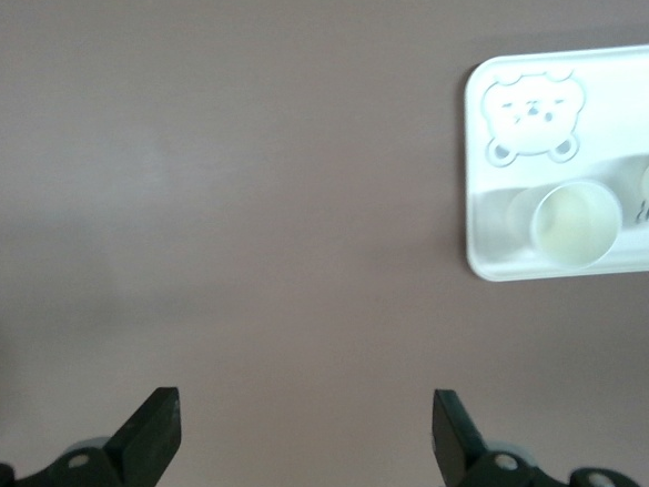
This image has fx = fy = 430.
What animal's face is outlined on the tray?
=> bear
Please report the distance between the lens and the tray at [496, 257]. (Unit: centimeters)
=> 44.7
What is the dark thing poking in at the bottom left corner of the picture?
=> a black gripper finger
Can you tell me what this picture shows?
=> A white tray with a white cup on it sits on a plain brownish surface, with two black gripper fingers reaching in from the bottom.
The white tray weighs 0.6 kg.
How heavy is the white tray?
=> 0.6 kg
